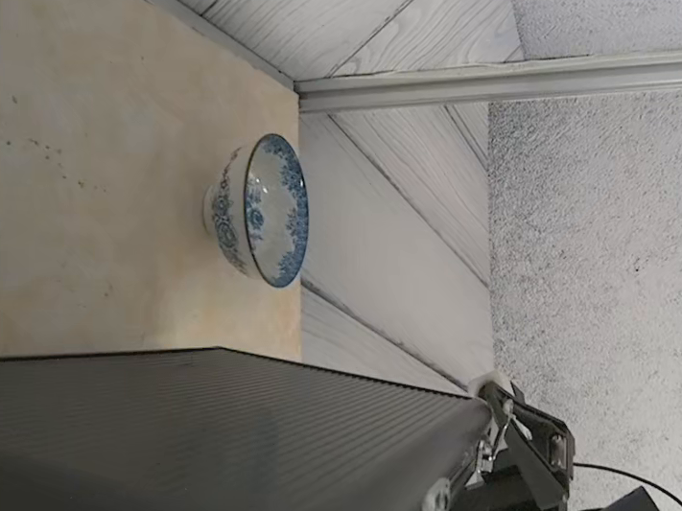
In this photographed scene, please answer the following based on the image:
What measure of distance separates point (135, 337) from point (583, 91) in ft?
1.62

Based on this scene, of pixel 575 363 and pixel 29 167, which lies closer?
pixel 29 167

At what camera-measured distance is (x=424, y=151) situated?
2.435 ft

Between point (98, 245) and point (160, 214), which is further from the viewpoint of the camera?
point (160, 214)

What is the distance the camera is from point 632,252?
26.89 inches

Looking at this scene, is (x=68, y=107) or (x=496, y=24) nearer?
(x=68, y=107)

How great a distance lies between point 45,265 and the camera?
39.0 centimetres

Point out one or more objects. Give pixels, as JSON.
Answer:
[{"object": "blue-and-white bowl", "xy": [259, 209]}]

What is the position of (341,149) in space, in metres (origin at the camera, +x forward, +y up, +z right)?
(0.756, 0.113, 0.007)

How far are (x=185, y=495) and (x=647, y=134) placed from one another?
2.179ft

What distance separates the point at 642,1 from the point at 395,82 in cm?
25.6

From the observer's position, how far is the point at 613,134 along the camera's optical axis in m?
0.69

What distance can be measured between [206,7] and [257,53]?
0.10 m

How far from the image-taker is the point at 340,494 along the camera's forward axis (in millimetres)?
173

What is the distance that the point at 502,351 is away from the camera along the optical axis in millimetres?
725

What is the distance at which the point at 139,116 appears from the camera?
0.47m

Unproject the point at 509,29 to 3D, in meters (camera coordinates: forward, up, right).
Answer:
(0.607, 0.202, 0.167)

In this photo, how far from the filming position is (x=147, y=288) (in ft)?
1.56
